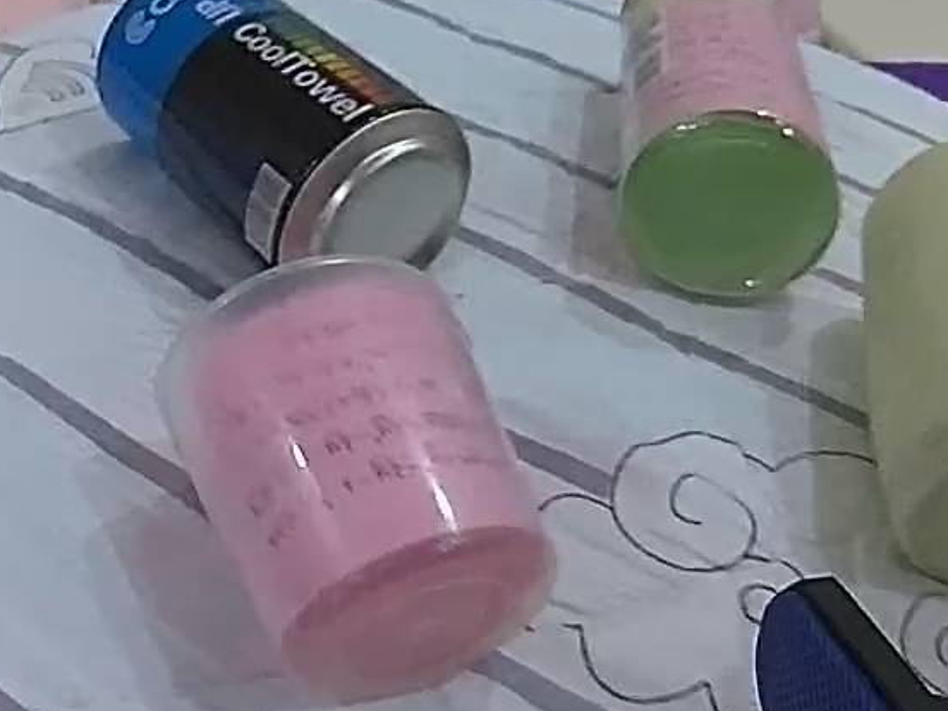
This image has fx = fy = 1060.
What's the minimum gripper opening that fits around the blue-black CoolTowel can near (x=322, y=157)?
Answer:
Side to side, the width of the blue-black CoolTowel can near (x=322, y=157) is about 0.058 m.
